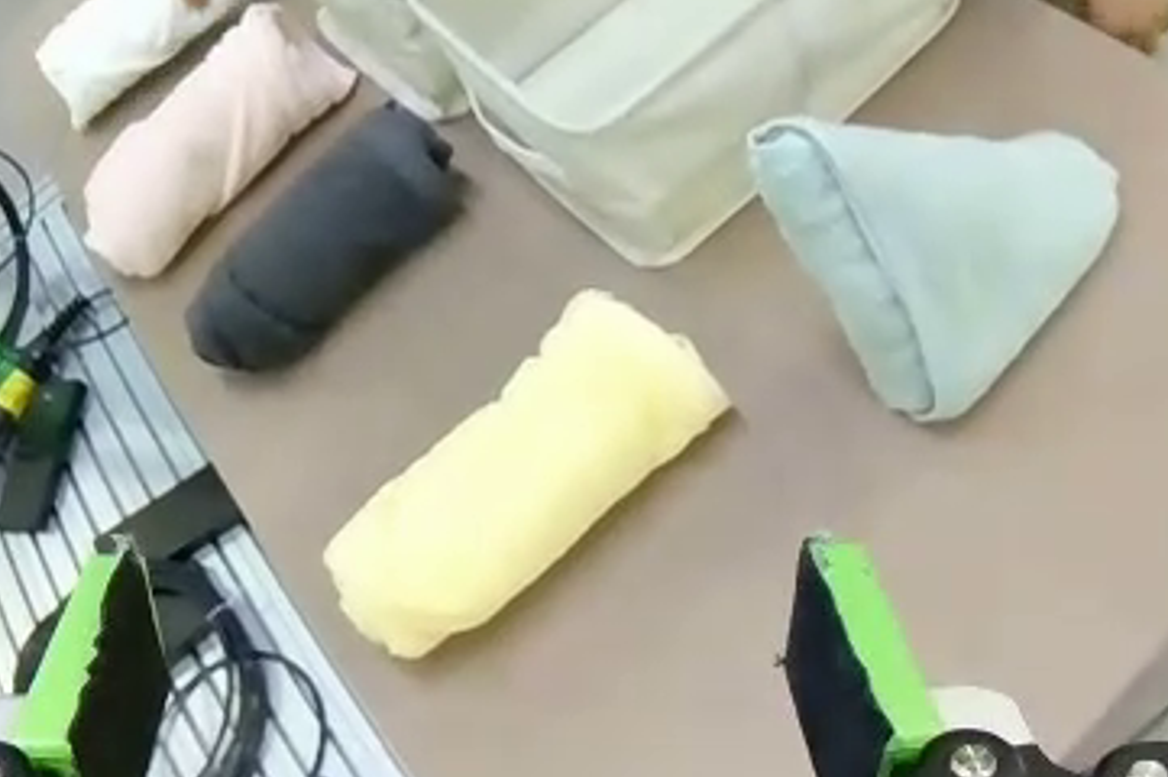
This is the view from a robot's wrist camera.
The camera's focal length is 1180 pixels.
Measuring distance in pixels from the image's bottom edge, which of the dark grey roll at column 380, row 192 or the yellow roll at column 473, row 522 is closer?
A. the dark grey roll
B. the yellow roll
-> B. the yellow roll
Which vertical edge of the picture, left or right, is furthest from the teal towel at column 943, row 247?
A. left
B. right
-> A. left
